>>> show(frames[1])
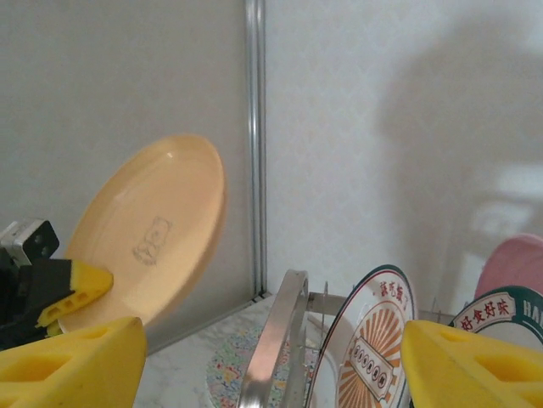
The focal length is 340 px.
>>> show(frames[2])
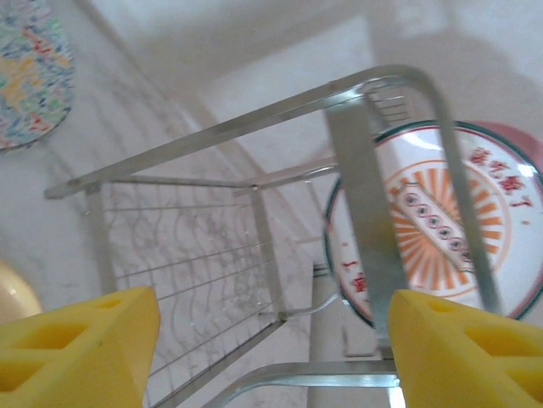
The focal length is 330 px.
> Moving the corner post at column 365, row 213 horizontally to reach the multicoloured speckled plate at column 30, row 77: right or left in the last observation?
left
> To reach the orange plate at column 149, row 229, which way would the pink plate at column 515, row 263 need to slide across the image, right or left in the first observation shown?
left
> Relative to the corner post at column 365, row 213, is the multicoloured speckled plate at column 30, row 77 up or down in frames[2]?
up
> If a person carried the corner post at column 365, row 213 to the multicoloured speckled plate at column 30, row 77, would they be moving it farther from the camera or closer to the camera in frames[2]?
farther
